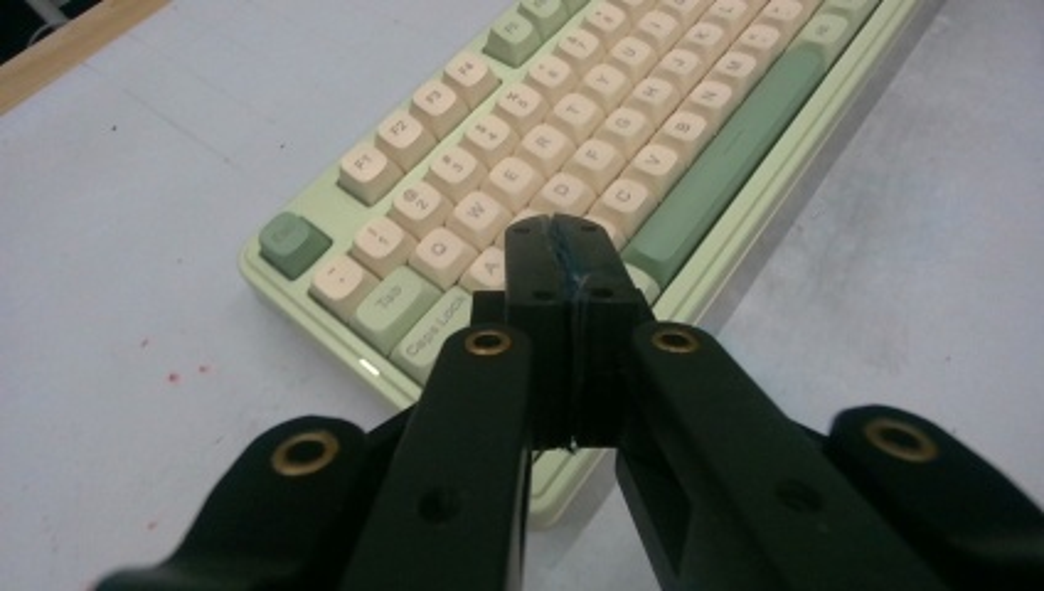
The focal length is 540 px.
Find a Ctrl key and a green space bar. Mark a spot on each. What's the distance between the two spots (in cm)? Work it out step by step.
Ctrl key: at (294, 242), depth: about 18.0 cm
Green space bar: at (661, 247), depth: about 17.0 cm
Difference in the image plane: about 12.1 cm
Depth difference = 18.0 - 17.0 = 1.0 cm
Total distance = sqrt(difference in the image plane^2 + depth difference^2) = sqrt(12.1^2 + 1.0^2) = 12.1 cm
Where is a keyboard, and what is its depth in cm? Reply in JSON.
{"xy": [631, 114], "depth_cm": 19.7}
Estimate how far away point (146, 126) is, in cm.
28.0
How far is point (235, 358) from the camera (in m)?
0.204
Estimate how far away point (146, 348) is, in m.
0.212
